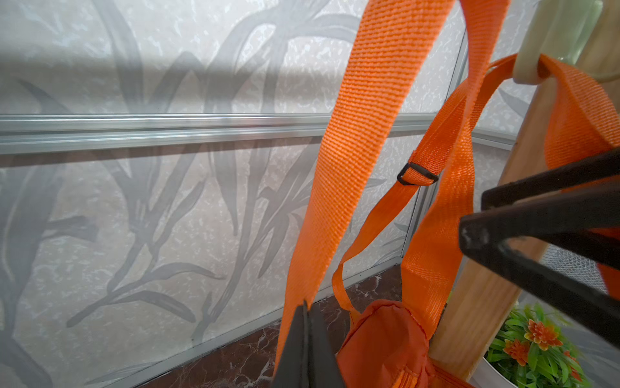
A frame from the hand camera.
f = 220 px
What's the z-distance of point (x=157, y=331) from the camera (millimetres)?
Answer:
381 millimetres
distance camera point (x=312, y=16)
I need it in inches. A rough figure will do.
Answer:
12 inches
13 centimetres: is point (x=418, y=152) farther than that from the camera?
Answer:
yes
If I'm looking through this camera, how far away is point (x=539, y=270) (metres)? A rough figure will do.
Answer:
0.08 metres
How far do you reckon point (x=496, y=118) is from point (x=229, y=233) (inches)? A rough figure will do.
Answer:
23 inches
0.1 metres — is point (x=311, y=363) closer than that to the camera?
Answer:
yes
